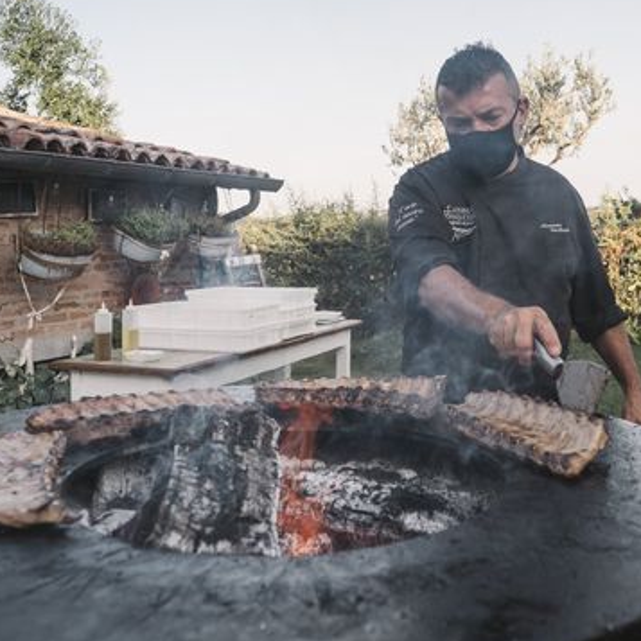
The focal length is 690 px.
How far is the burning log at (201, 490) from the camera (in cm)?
139.1
